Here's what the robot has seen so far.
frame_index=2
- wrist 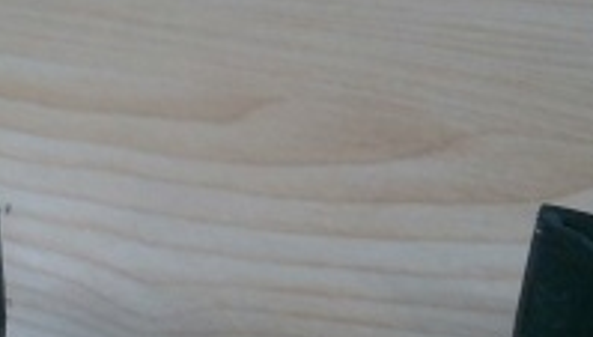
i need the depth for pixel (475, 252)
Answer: 15.2cm
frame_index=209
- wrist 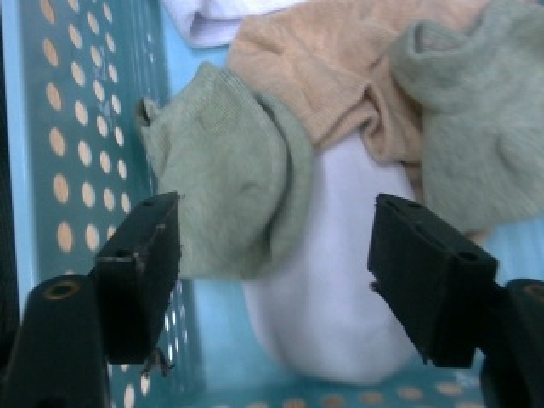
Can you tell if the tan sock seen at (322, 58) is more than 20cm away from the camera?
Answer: no
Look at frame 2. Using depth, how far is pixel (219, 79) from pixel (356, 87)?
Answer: 3.9cm
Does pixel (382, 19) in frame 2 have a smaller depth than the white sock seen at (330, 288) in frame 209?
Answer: no
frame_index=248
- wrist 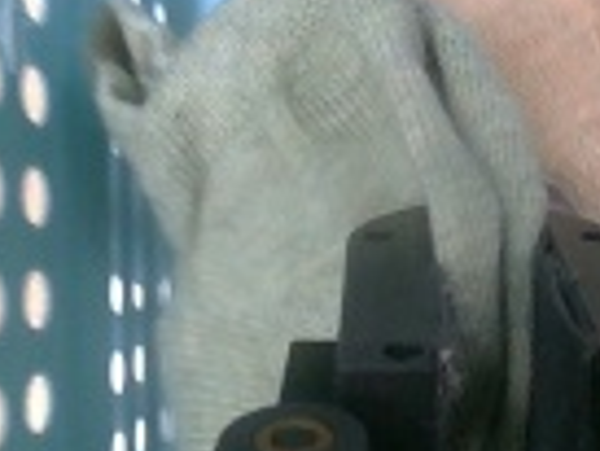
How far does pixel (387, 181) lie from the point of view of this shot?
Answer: 9.7cm
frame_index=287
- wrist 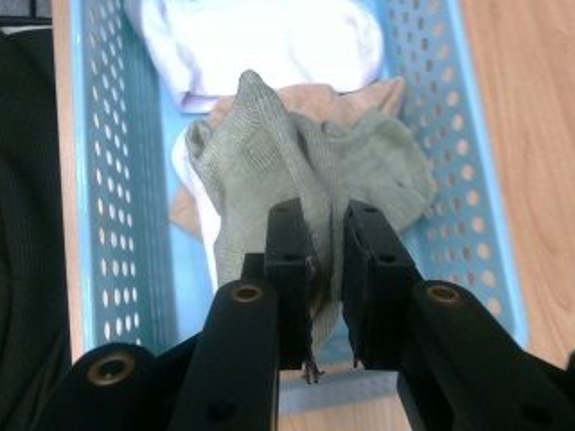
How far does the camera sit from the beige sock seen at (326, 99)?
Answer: 26.7cm
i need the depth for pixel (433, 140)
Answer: 25.3cm
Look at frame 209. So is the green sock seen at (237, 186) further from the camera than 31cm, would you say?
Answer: no
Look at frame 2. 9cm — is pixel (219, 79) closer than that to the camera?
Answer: no
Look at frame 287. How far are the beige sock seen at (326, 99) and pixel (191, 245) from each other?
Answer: 13.4cm
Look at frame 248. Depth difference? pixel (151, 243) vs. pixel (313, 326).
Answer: 6.2cm
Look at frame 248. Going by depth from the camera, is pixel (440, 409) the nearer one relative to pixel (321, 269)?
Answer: yes
